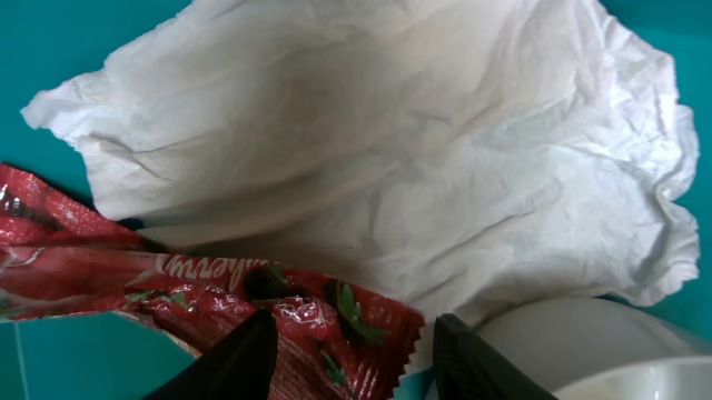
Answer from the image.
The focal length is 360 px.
the spot at pixel (641,97) depth value (centimetres) ... 9.0
depth reading for the spot at pixel (115,242) (centimetres) ... 10.8
depth at the spot at pixel (63,275) (centimetres) ... 10.5
point-to-point distance the spot at pixel (115,242)–the spot at pixel (641,97) (centimetres) ... 15.1
nearer the camera, the spot at pixel (85,322) or the spot at pixel (308,28) ... spot at pixel (308,28)
d(the spot at pixel (553,25), the spot at pixel (308,28)) (centimetres) ... 6.2
range to the spot at pixel (553,25) (centimetres) ... 8.9
